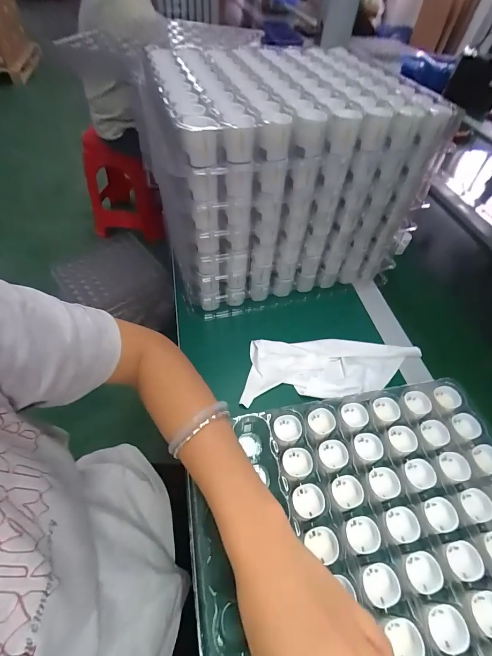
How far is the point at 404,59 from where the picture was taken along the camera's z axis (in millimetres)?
1312

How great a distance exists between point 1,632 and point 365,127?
1.715 ft

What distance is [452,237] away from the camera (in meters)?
1.332

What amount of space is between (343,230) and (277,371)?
216mm

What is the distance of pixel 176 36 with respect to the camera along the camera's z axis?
710mm

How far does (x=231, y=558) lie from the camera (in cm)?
23.0

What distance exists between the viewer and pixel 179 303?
53.3cm

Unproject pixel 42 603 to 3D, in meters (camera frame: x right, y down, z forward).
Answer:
(-0.146, 0.198, 0.228)

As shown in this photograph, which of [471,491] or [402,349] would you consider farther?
[402,349]

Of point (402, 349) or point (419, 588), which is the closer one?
point (419, 588)

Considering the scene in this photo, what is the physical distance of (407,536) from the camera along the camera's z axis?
0.958ft

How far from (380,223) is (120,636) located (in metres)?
0.577

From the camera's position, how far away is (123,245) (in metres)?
1.286

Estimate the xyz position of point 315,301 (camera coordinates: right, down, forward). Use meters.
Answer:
(0.116, -0.044, 0.528)

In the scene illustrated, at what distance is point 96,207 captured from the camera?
5.252 ft

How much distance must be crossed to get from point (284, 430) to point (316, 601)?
0.157 m

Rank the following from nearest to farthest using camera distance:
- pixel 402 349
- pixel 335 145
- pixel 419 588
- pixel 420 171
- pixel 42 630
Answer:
1. pixel 42 630
2. pixel 419 588
3. pixel 335 145
4. pixel 420 171
5. pixel 402 349

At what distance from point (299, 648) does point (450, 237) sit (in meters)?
1.524

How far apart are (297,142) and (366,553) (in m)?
0.410

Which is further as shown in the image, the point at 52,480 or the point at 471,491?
the point at 471,491

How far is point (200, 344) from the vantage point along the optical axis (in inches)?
21.97

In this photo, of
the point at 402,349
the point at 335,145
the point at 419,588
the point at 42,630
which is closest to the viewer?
the point at 42,630

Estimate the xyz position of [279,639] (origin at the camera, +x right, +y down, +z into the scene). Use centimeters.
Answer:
(2.1, 19.9, 20.2)
